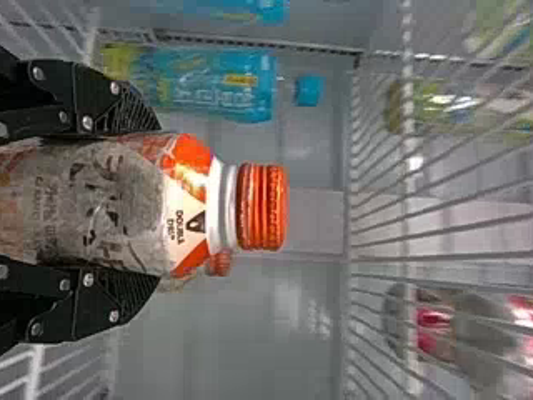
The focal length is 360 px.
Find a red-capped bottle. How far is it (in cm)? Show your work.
Pixel: (130, 204)
Endpoints: (130, 135), (130, 269)
Apparent size = 269 - 135 = 134 px
Real size: about 5.5 cm
Depth = focal length * real size / apparent size = 360 * 5.5 / 134 = 14.8 cm
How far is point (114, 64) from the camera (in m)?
0.316
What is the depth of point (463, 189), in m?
0.513
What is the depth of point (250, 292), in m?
0.469
